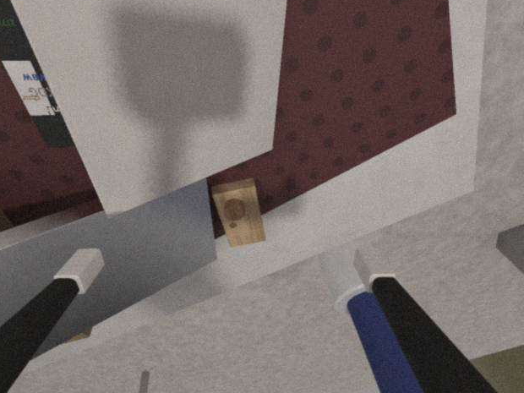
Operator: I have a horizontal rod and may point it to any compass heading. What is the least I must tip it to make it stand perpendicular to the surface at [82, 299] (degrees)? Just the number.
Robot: 62
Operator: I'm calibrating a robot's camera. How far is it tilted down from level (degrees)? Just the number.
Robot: 48
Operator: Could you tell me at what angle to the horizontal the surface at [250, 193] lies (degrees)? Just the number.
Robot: 0
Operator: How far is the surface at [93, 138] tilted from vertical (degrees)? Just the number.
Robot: 58
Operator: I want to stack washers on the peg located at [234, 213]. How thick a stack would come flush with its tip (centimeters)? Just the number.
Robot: 1
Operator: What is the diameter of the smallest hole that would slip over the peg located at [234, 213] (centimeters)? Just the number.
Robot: 2
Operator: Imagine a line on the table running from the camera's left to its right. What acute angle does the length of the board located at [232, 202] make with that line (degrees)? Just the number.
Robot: 82
